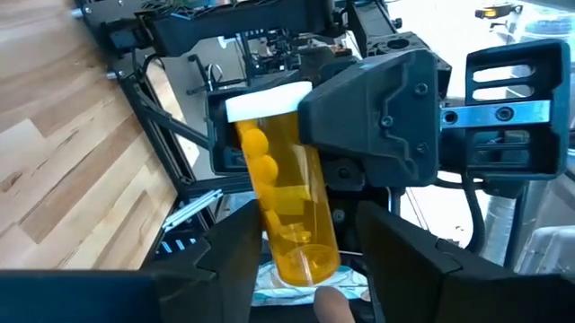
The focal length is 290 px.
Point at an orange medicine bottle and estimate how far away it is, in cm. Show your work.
Position in the image: (284, 167)
Edges: (267, 89), (299, 285)
Size in the image = √((299 - 267)² + (285 - 89)²) = 199 px
Real size ≈ 7.3 cm
Distance = focal length · real size / size in the image = 290 · 7.3 / 199 = 10.6 cm
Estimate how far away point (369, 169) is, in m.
0.136
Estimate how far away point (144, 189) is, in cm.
59.2
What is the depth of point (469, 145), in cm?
15.1
